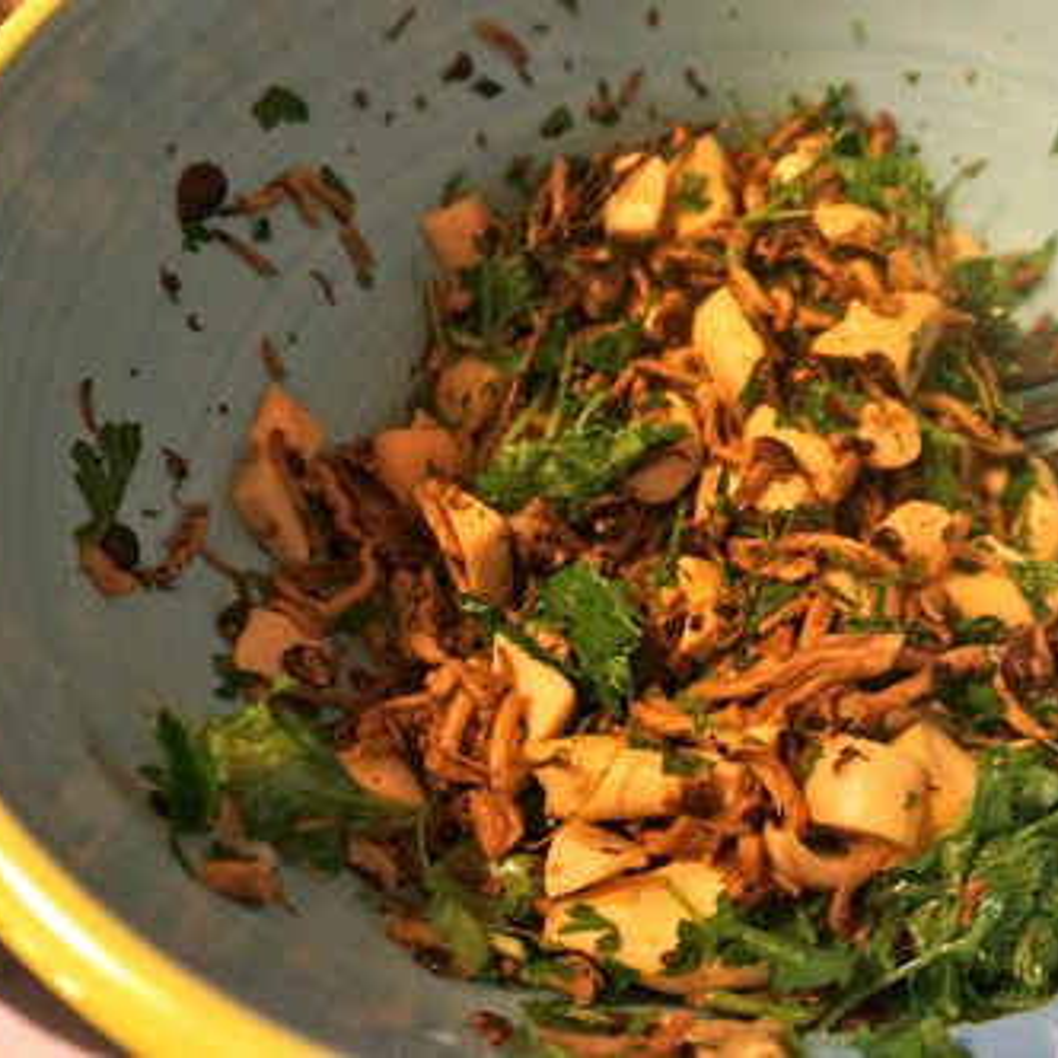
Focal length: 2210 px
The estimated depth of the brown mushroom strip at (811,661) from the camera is 43.7 cm.
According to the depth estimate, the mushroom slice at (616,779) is 42.6 cm from the camera.
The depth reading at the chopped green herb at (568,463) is 46.7 cm.
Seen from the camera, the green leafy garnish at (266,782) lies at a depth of 39.2 cm.
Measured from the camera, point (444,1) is 47.8 cm away.
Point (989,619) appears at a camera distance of 46.1 cm.
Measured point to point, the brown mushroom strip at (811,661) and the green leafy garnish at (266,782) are 11.0 cm apart.
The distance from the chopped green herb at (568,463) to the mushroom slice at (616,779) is 7.5 cm.
